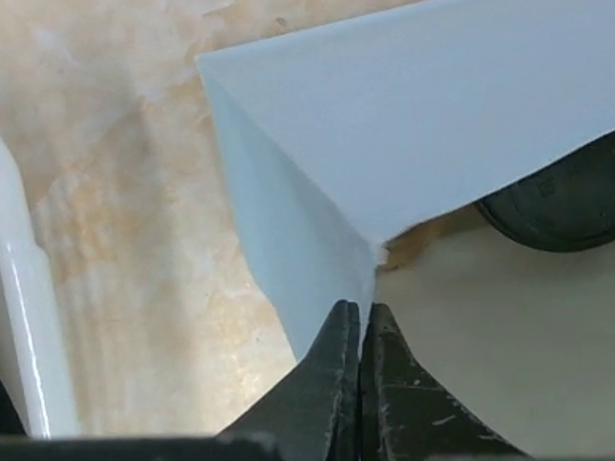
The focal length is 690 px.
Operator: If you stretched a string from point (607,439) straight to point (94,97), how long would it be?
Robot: Around 292 millimeters, point to point.
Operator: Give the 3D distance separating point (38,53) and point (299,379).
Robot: Estimated: 315 millimeters.
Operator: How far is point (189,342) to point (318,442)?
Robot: 315 millimeters
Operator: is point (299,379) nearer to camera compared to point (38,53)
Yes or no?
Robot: yes
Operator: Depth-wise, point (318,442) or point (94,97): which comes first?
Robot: It looks like point (318,442) is nearer.
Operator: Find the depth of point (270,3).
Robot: Close to 379 millimeters.
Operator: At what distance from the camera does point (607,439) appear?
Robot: Roughly 212 millimeters.
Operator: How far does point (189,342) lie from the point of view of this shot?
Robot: Depth: 382 millimeters.
